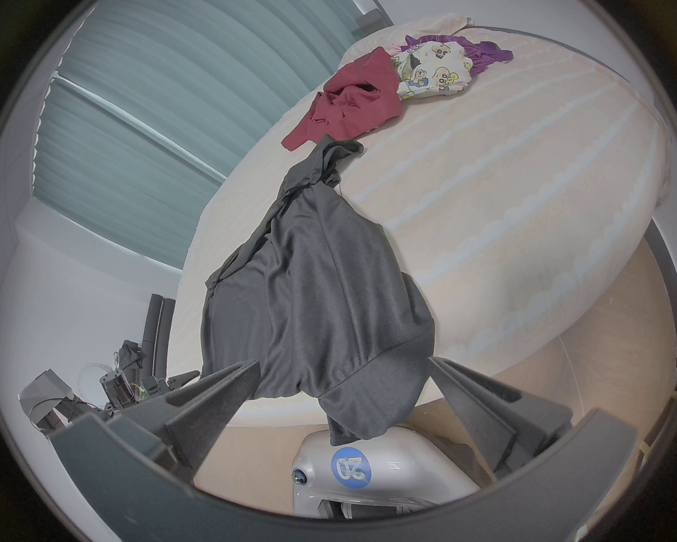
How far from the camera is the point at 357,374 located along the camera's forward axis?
15.6cm

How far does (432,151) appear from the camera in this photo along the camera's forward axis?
201 mm

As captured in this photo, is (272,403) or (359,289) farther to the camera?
(272,403)

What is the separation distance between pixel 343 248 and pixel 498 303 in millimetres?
158

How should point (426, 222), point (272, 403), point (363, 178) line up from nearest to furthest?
1. point (426, 222)
2. point (272, 403)
3. point (363, 178)

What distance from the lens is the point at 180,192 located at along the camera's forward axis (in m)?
1.341

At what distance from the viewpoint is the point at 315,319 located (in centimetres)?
20.5

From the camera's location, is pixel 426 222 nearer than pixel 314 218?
Yes

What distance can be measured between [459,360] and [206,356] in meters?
0.496

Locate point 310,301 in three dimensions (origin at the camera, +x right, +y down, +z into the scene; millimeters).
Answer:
(-34, 37, 221)

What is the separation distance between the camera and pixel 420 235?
0.581 ft

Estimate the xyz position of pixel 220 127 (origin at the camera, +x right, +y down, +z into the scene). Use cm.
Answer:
(-93.9, -114.8, 105.9)

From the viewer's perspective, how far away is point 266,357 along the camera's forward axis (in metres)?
0.234

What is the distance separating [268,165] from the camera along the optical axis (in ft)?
1.920

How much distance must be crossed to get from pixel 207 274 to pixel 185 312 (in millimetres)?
262

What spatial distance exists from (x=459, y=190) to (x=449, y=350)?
0.161m

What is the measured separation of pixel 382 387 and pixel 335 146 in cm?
33.4

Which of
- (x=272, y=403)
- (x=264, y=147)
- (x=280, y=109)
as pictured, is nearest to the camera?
(x=272, y=403)

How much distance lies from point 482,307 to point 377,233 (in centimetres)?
12.2

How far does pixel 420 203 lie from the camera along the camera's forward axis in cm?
19.0

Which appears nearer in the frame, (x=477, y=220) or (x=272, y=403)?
(x=477, y=220)

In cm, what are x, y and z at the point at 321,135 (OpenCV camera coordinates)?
(-3.7, -30.7, 35.5)

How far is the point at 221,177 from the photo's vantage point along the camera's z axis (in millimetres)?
1395
